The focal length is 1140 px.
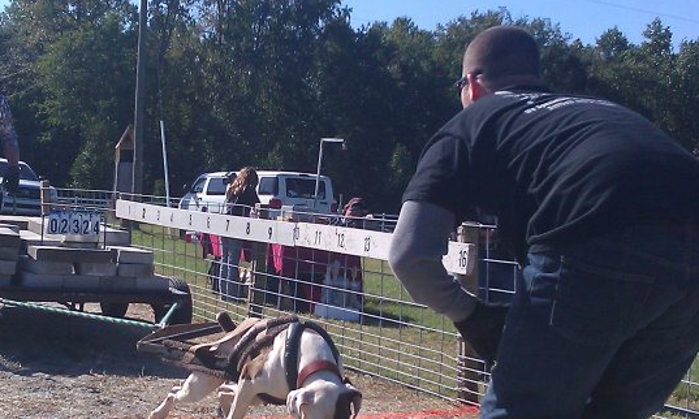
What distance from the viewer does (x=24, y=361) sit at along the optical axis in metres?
7.79

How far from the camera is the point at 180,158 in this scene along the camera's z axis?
51.1 meters

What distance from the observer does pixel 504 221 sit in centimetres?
292

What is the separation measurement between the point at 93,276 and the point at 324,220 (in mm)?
3348

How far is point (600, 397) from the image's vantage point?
9.28 feet

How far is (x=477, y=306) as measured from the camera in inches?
115

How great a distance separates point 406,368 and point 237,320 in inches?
92.8

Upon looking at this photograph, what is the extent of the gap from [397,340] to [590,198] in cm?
619

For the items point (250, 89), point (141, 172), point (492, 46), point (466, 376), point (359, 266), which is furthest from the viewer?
point (250, 89)

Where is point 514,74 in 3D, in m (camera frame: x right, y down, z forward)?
(0.45, -0.37, 3.14)

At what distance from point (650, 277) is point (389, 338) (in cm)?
633

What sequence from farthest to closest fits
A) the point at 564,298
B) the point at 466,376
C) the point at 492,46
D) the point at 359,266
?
the point at 359,266
the point at 466,376
the point at 492,46
the point at 564,298

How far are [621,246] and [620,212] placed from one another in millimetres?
76

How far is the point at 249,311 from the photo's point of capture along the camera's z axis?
31.6 feet

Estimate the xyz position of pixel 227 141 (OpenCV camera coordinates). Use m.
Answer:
(-5.55, -3.10, 51.52)

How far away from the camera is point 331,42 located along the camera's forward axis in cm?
5435

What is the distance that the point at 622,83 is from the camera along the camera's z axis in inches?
1950

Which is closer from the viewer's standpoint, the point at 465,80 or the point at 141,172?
the point at 465,80

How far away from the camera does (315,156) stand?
52.6 m

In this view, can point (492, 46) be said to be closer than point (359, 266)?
Yes

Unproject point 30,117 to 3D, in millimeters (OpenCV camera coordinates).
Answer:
(-14889, -4296, 52632)

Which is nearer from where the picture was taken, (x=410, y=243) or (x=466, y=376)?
(x=410, y=243)

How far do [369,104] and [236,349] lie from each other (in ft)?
159
